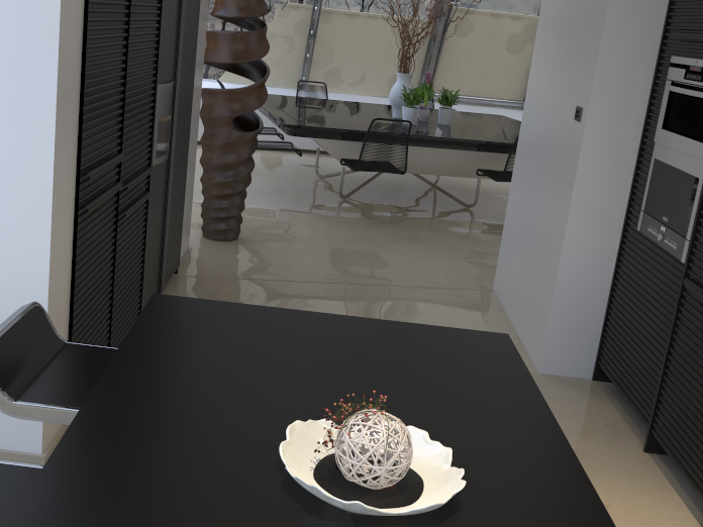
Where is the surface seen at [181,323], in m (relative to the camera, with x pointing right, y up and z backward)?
(-0.44, -0.16, -2.30)

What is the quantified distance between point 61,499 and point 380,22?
9.99 metres

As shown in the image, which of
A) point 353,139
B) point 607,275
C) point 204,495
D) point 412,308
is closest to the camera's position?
point 204,495

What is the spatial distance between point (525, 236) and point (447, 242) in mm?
1917

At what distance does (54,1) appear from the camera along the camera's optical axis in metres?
2.71

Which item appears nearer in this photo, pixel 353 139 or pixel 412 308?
pixel 412 308

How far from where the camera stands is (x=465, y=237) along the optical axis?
7.50 metres

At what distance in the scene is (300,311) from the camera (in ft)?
8.24

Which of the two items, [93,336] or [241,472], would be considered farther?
[93,336]

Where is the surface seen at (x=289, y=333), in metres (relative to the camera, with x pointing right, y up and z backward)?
(-0.16, -0.18, -2.33)

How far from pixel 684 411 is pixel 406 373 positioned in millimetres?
1905

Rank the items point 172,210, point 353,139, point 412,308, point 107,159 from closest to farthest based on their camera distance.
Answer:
point 107,159 → point 172,210 → point 412,308 → point 353,139

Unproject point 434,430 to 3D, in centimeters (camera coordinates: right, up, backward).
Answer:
(17, -35, -189)

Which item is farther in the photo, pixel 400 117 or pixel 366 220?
pixel 400 117

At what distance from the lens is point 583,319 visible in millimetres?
4627

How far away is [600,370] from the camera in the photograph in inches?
184

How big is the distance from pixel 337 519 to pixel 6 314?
1891 mm

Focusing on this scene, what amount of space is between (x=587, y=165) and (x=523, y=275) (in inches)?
41.0

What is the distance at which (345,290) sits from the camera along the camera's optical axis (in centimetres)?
567

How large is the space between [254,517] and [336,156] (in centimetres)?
669

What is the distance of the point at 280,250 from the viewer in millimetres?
6377

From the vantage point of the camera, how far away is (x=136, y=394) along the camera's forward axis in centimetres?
186

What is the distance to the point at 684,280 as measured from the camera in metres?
3.70
